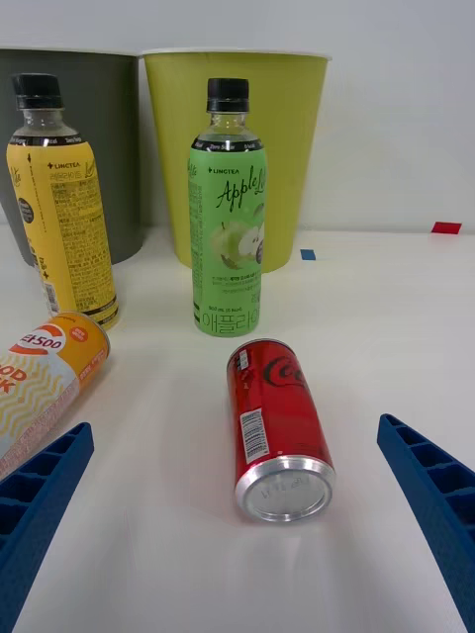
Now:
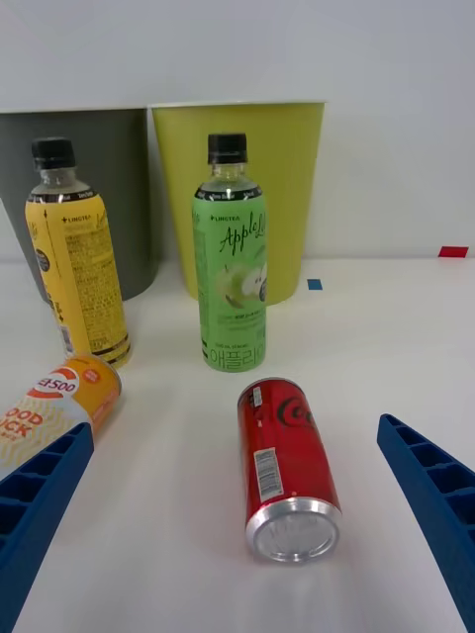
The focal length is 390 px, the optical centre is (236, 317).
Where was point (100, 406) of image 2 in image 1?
[87, 365]
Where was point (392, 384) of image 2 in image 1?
[387, 352]
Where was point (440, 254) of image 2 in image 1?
[434, 230]
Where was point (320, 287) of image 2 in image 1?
[313, 257]
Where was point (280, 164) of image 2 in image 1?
[279, 123]
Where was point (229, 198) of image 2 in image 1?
[228, 149]
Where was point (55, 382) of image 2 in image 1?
[40, 338]
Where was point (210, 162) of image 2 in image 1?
[209, 110]
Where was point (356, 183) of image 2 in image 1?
[353, 152]
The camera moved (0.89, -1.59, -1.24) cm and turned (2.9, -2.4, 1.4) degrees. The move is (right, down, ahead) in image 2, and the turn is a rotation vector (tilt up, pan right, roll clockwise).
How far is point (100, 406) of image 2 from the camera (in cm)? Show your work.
In image 1: (87, 365)
Lens distortion: small
With the camera's turn undone = (87, 365) rotated by (-2.9, 2.4, -1.4) degrees = (106, 388)
Disparity in y = 388 - 406 = -18 px
Pixels from centre = 388 - 317 = 71 px
Depth = (focal length * move down - pixels from centre * move ahead) / disparity = (390 * (-1.59) - 71 * (-1.24)) / (-18) = (-620.1 - (-88.04)) / (-18) = -532.06 / (-18) = 29.6 cm
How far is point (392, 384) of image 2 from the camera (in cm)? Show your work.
In image 1: (387, 352)
Lens distortion: small
With the camera's turn undone = (387, 352) rotated by (-2.9, 2.4, -1.4) degrees = (408, 369)
Disparity in x = 408 - 392 = 16 px
Pixels from centre = 408 - 236 = 172 px
Depth = (focal length * move right - pixels from centre * move ahead) / disparity = (390 * 0.89 - 172 * (-1.24)) / 16 = (347.1 - (-213.28)) / 16 = 560.38 / 16 = 35.0 cm
